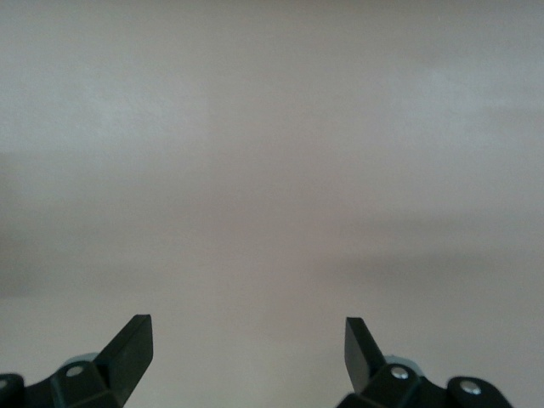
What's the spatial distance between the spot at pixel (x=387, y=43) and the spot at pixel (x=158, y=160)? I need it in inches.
My estimate is 16.0 inches.
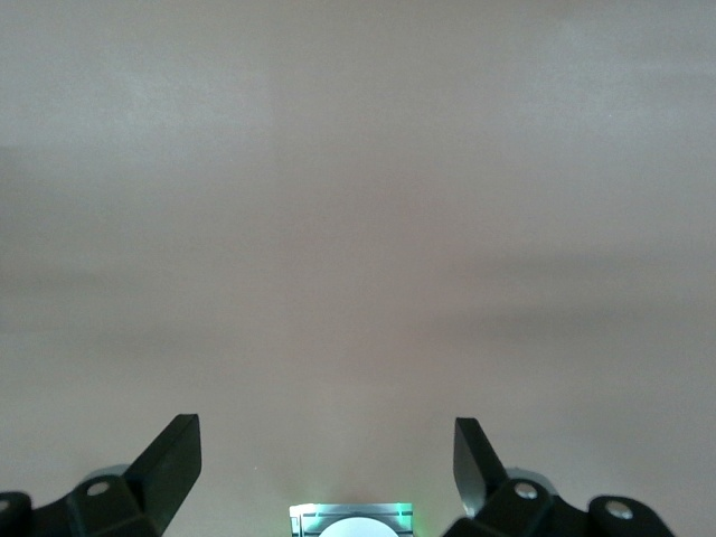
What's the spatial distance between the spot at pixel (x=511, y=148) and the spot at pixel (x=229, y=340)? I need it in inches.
My estimate is 18.1 inches.
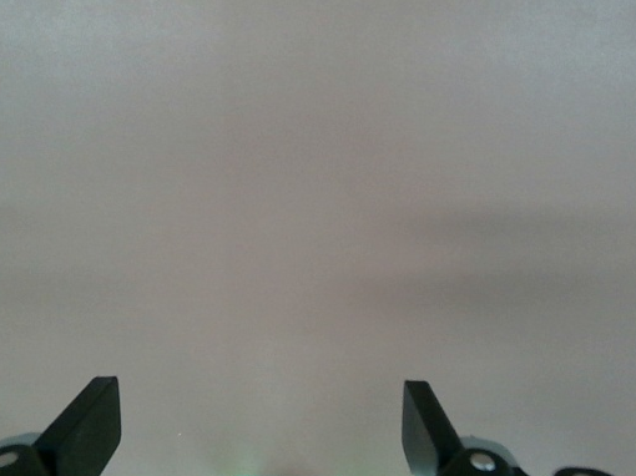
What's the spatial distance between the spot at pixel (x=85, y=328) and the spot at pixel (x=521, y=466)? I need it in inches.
My estimate is 24.5 inches.
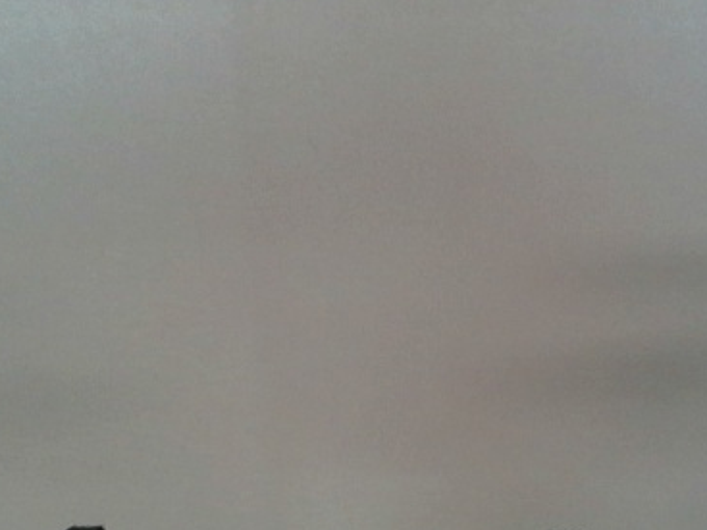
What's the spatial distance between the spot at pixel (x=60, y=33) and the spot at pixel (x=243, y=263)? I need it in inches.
My estimate is 8.4 inches.
